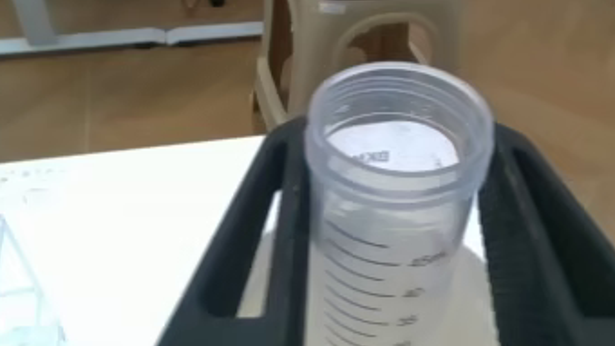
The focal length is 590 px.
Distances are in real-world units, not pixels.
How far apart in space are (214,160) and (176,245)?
53 mm

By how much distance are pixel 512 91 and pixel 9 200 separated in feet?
4.637

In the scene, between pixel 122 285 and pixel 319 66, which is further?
pixel 319 66

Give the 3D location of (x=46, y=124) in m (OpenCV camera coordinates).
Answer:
(-0.579, -0.109, 1.346)

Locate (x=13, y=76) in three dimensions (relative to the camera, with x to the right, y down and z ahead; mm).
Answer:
(-705, -231, 1457)

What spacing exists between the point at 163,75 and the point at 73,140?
0.286 m

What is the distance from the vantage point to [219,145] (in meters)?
0.299

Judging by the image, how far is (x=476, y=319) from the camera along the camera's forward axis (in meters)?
0.230

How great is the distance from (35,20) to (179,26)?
365mm

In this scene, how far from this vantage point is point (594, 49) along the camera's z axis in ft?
5.382

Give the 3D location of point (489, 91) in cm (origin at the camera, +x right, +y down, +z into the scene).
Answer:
(47.4, -21.1, 149.1)

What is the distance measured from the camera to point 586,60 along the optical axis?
1604mm

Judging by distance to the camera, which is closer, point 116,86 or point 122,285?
point 122,285

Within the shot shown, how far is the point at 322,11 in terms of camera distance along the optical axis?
94.6cm

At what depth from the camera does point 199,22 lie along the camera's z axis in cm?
166.7

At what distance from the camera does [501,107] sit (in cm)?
144.7

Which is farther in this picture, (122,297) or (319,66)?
(319,66)

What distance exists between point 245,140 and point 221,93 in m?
1.171

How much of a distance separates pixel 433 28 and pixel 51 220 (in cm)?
86.5

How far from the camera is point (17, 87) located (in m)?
1.431

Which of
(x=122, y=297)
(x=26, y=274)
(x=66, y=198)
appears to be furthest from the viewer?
(x=66, y=198)

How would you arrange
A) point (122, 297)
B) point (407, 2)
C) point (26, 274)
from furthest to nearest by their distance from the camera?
point (407, 2), point (122, 297), point (26, 274)

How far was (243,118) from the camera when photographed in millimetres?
1387
